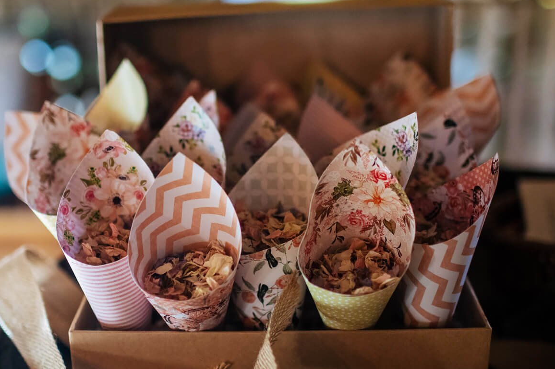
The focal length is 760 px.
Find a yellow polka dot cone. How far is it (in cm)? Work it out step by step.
Position in the image: (351, 219)
Edge pixels: (347, 330), (365, 146)
Size in pixels = √((365 - 347)² + (330 - 146)²) = 185 px
Real size ≈ 10.5 cm
Distance from the camera = focal length × real size / size in pixels = 760 × 10.5 / 185 = 43.1 cm
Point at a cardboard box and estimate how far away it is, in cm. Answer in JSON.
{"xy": [312, 352], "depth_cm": 42.4}
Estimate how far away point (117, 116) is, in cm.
56.1
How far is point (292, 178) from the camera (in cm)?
46.7
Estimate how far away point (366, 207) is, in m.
0.43
